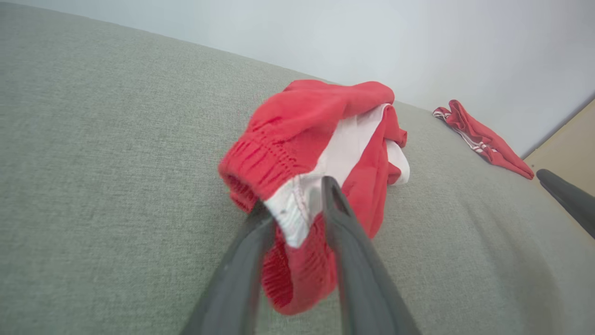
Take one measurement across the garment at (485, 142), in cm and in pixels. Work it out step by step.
Real size ≈ 23.6 cm
Endpoints: (444, 107), (527, 178)
Size in the image = √((527 - 444)² + (178 - 107)²) = 109 px
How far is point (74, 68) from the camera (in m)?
0.19
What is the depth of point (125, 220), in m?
0.13
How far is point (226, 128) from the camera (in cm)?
20.4
